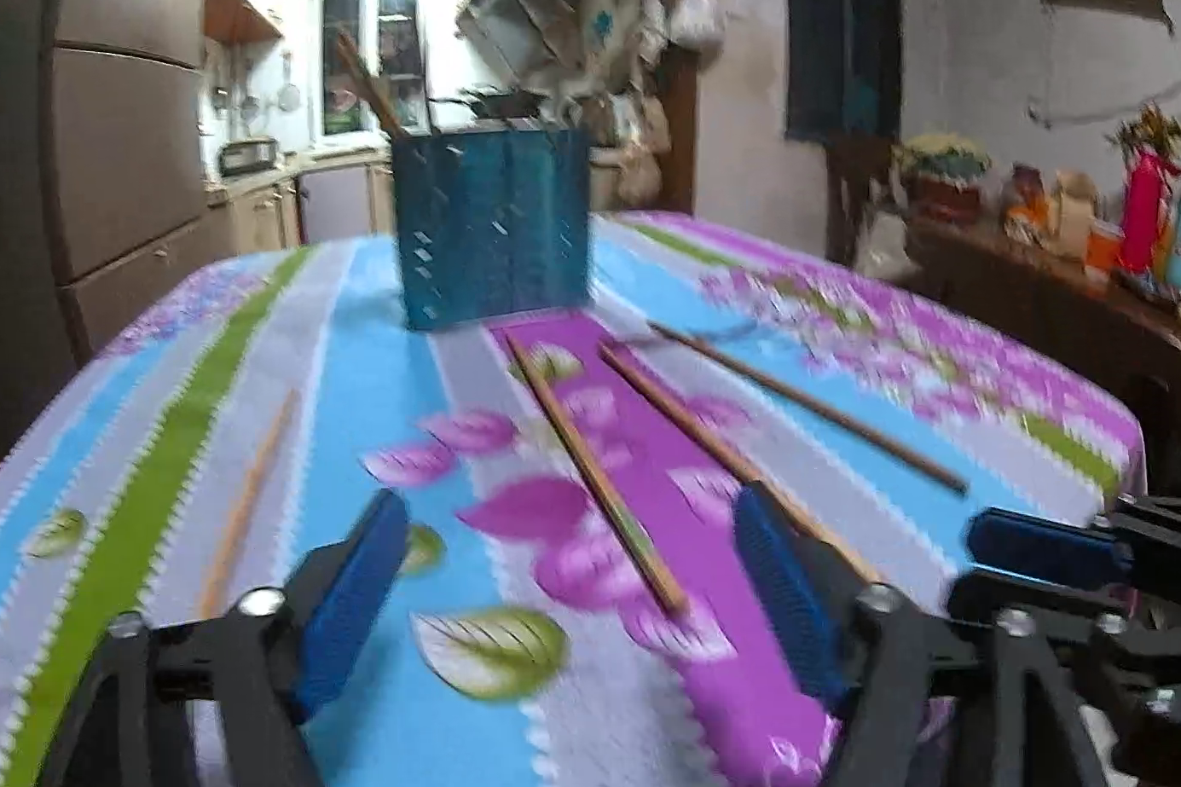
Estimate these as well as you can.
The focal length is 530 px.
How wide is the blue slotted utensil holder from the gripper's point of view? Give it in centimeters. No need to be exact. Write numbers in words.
fourteen centimetres
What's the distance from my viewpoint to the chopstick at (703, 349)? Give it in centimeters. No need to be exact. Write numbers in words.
thirty-two centimetres
